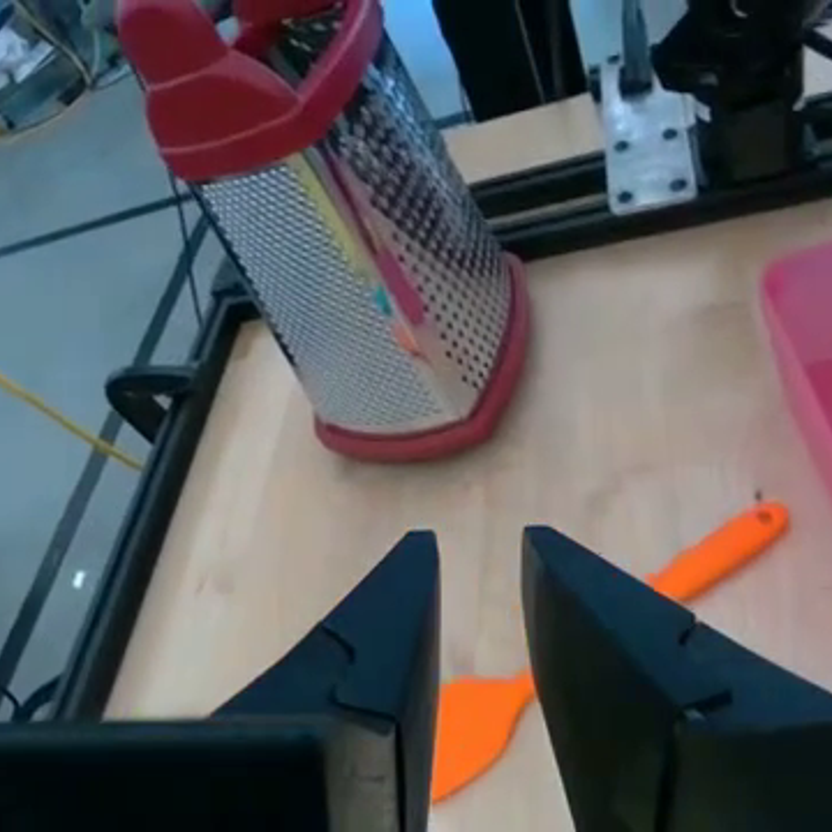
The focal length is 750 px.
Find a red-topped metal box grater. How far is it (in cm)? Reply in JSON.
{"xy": [347, 209], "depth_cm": 31.2}
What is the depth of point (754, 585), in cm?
30.8
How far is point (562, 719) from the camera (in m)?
0.086
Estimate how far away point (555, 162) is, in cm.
50.7
